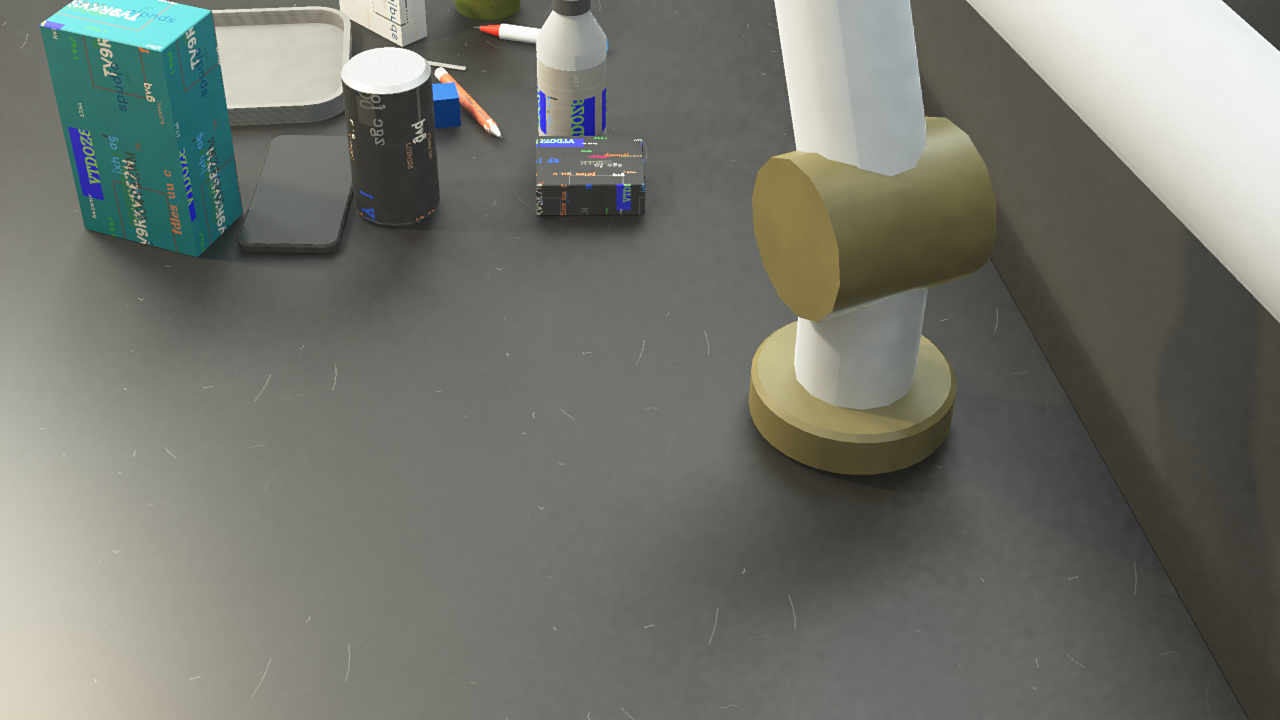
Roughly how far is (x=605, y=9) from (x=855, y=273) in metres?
0.679

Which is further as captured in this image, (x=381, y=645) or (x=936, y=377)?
(x=936, y=377)

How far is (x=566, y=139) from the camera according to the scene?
137.6cm

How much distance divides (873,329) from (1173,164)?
1.138ft

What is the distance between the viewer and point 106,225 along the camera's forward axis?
51.42 inches

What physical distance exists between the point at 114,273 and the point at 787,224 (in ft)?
1.729

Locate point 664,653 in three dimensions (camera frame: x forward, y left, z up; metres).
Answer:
(0.993, -0.014, -0.168)

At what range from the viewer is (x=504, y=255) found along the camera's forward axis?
129.9 centimetres

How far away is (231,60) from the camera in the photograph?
1519 mm

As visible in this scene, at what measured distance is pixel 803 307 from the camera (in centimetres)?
105.9

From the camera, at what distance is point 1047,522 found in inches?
42.60

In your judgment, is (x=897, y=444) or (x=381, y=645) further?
(x=897, y=444)

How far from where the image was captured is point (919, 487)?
1105mm

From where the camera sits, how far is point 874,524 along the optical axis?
1.078m

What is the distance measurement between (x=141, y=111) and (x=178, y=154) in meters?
0.039

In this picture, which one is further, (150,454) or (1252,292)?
(150,454)

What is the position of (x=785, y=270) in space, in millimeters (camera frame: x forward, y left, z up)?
(1068, -90, 55)

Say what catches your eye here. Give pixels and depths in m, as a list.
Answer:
- bottle (571,72): 1.360 m
- cube (446,105): 1.429 m
